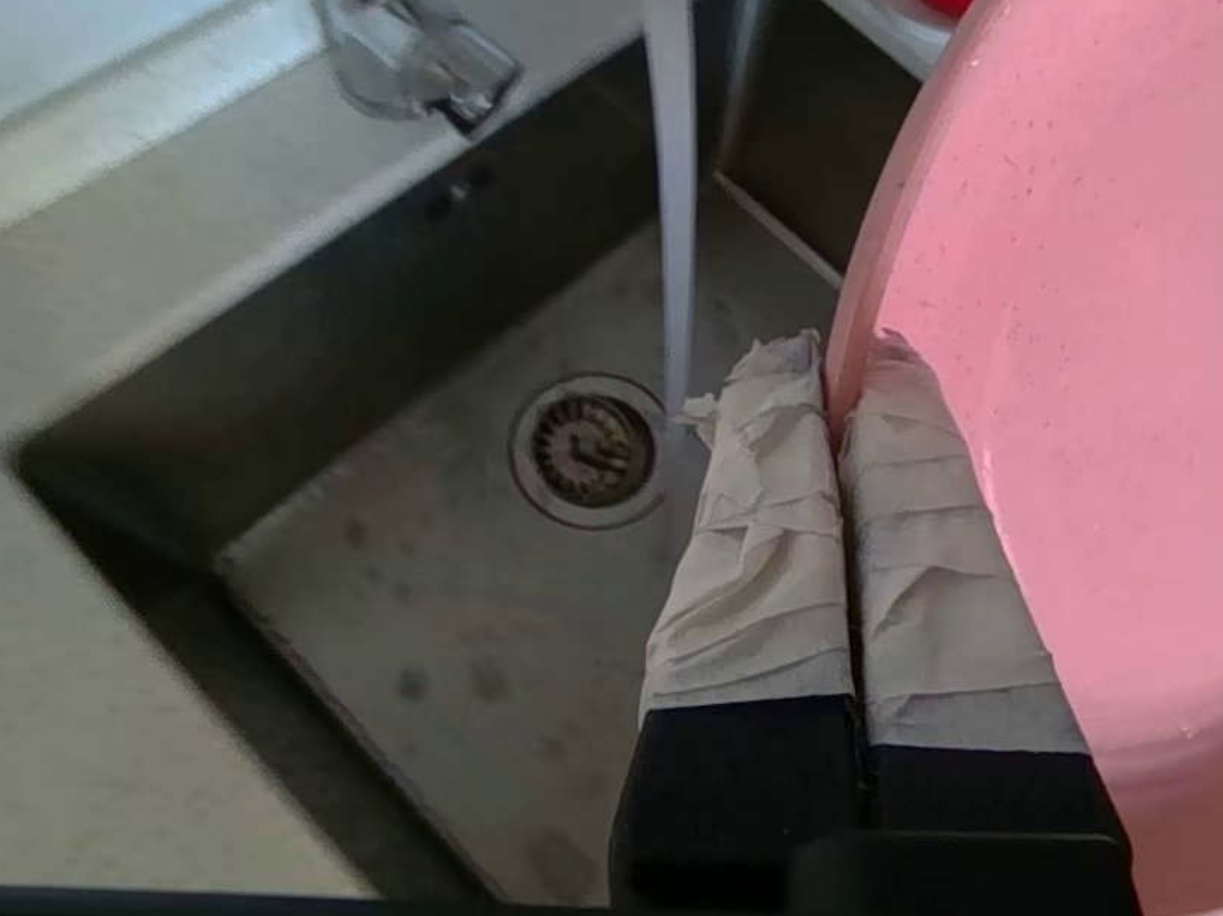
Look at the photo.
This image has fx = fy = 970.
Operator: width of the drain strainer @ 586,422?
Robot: Around 9.5 cm, I'd say.
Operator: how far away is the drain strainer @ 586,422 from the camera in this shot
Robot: About 64.7 cm from the camera.
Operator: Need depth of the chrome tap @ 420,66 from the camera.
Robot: Maybe 42.3 cm.
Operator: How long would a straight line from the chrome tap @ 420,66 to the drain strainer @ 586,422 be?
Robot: Around 27.7 cm, point to point.
